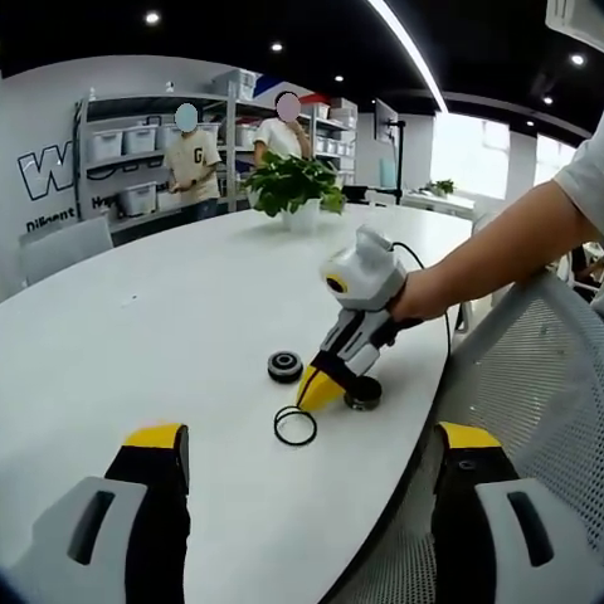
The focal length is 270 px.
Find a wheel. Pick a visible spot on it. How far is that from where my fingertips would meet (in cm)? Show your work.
Where the fingertips would meet: pixel (329, 431), depth ≈ 11.6 cm
Wheel: pixel (287, 368), depth ≈ 31.2 cm
Ahead = object depth - fingertip depth = 31.2 - 11.6 = 19.6 cm
Right of the fingertips ≈ -4.4 cm
Down from the fingertips ≈ 1.5 cm
Total distance = sqrt(ahead^2 + right^2 + down^2) = sqrt(19.6^2 + (-4.4)^2 + 1.5^2) = 20.1 cm
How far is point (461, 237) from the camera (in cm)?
106.0
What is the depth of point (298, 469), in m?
0.215
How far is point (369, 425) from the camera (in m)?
0.263
